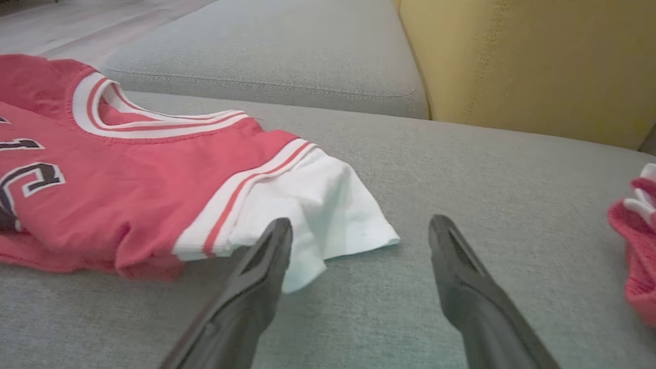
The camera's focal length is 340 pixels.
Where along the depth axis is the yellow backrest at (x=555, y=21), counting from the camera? about 0.391 meters
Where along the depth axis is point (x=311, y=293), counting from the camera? about 0.169 meters
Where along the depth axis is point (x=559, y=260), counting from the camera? about 0.195 meters
